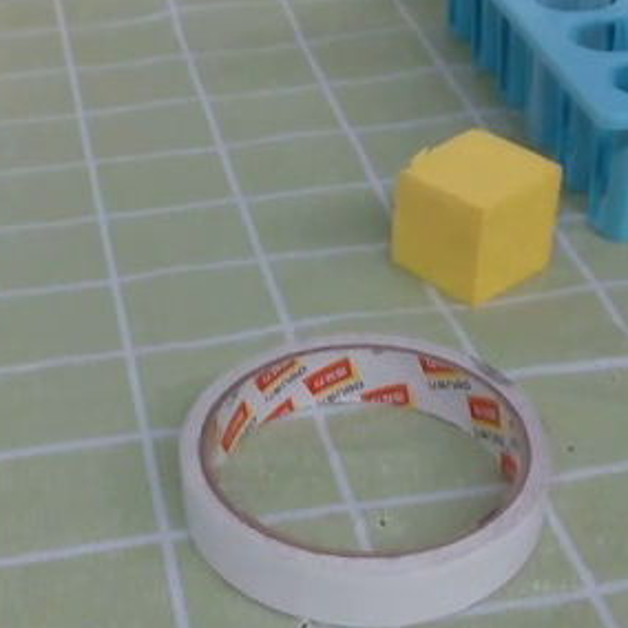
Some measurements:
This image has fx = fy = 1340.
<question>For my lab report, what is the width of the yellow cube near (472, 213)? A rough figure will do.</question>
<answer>0.05 m.</answer>
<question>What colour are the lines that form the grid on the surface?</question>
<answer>The grid lines are white.</answer>
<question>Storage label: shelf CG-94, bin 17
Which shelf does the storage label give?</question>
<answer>Shelf CG-94</answer>
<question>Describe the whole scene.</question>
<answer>A roll of white tape lies flat on a green surface marked with a grid of pale lines. A yellow cube sits behind it, and part of a blue plastic rack with holes in its top is visible in the upper right corner.</answer>
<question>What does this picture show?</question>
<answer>It shows a roll of tape, a yellow cube and part of a blue plastic rack on a green gridded surface.</answer>
